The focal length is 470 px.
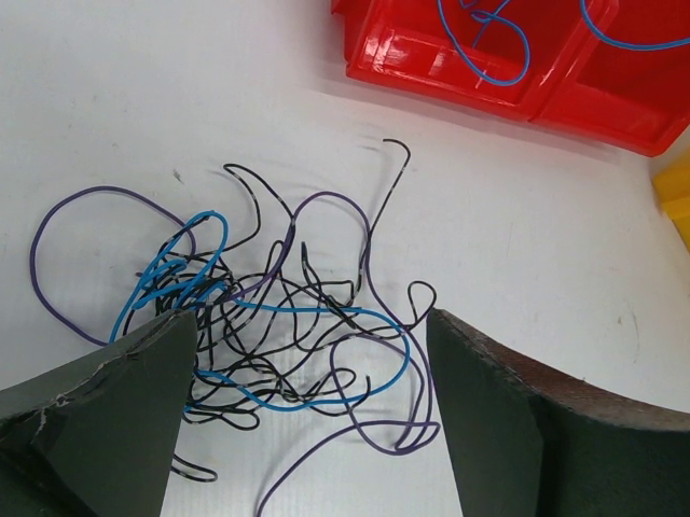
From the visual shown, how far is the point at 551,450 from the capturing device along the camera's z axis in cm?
7.3

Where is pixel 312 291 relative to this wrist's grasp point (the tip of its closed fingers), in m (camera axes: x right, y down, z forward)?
(-0.006, -0.003, 0.087)

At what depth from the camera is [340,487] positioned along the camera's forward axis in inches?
8.86

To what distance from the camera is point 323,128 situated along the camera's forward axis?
25.6 cm

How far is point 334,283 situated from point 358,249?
0.024 meters

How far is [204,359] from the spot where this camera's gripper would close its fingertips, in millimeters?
82

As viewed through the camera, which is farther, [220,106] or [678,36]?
[678,36]

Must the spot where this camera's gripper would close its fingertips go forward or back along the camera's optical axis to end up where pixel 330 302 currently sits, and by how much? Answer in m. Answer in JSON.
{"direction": "forward", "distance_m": 0.088}

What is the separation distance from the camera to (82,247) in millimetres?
193

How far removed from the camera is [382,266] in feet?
0.841

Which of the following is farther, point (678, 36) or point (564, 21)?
point (678, 36)

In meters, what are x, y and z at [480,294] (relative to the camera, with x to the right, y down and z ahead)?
(0.080, 0.022, 0.283)

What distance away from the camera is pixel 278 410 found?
8.10 inches

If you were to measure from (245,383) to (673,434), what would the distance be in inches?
7.36

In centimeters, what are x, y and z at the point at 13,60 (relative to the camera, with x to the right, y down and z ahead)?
(-14.4, -8.6, 19.3)

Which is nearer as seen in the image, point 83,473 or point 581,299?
point 83,473

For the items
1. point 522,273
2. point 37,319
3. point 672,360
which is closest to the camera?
point 37,319

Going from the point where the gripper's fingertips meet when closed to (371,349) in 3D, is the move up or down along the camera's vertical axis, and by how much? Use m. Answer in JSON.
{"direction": "down", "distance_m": 0.027}

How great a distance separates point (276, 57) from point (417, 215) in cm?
11.7

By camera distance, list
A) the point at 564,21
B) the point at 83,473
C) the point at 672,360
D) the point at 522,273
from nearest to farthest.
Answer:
the point at 83,473
the point at 564,21
the point at 522,273
the point at 672,360

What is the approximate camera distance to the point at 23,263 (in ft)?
0.599

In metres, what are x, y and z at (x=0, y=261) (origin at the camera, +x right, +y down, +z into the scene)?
(-0.139, 0.001, 0.179)

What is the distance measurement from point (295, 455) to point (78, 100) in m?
0.191

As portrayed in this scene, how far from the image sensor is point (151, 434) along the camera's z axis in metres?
0.107

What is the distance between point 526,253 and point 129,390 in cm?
26.6

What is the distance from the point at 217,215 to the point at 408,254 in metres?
0.108

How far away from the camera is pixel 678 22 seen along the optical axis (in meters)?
0.323
